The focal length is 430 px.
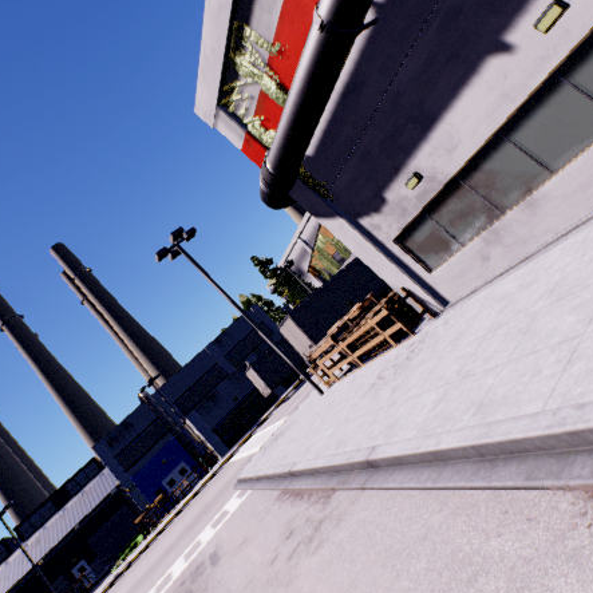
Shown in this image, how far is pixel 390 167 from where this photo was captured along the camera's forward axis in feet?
38.3

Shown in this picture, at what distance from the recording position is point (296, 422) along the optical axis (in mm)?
19166

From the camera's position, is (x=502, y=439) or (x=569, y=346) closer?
(x=502, y=439)

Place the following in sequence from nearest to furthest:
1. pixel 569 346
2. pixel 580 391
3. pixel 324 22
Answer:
pixel 580 391
pixel 569 346
pixel 324 22

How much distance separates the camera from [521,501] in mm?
4462

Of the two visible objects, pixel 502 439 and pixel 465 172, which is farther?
pixel 465 172

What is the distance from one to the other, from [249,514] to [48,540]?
138ft

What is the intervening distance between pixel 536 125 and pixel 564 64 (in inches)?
46.8

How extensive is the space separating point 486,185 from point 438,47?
3315mm

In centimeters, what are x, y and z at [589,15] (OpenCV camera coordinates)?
(472, -461, 726)

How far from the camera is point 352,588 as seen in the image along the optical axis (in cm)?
557

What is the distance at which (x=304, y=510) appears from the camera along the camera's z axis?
9471mm

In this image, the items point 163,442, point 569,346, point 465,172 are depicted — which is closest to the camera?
point 569,346

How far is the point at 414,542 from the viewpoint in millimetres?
5314

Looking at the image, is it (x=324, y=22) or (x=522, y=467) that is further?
(x=324, y=22)

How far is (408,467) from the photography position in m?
6.84

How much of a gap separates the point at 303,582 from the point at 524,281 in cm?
662

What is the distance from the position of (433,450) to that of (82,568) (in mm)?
54369

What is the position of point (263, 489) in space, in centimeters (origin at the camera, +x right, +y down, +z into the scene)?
(-121, 630, 1463)

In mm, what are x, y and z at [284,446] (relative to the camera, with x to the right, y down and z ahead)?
(-565, 5530, 16537)

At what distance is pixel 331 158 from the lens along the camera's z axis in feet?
41.9

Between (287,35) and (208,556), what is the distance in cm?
1524

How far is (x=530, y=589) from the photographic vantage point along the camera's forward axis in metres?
3.61
